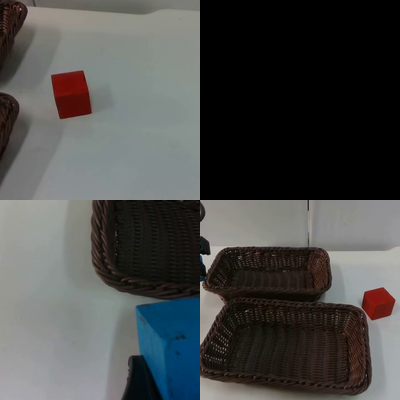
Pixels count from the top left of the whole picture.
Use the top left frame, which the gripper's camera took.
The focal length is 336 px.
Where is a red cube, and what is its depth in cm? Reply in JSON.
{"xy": [71, 93], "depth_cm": 48.7}
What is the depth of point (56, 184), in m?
0.44
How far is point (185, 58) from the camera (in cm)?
61.9
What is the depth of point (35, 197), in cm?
42.9
